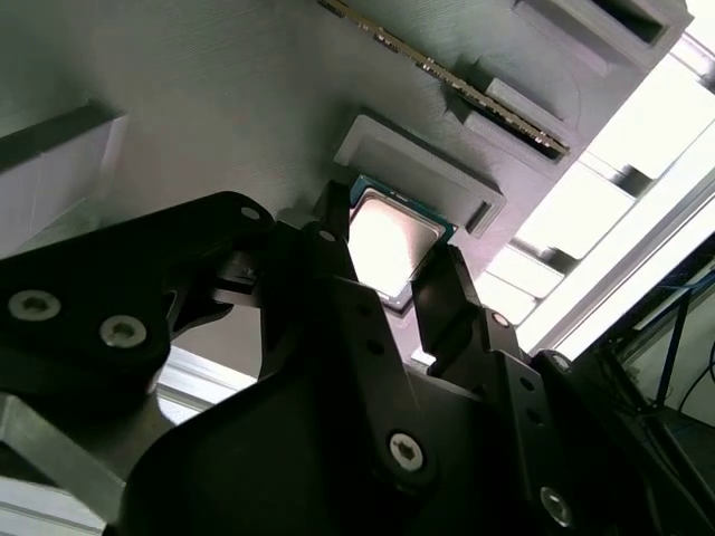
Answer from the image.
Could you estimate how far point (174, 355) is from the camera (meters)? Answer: That's 0.214 m.
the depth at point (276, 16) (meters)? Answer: The depth is 0.131 m.
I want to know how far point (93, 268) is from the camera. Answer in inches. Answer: It's about 2.9 in away.
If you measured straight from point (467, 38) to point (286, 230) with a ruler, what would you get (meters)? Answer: That's roughly 0.081 m.
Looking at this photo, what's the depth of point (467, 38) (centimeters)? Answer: I'd say 13.4 cm.
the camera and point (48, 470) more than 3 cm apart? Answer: Yes.
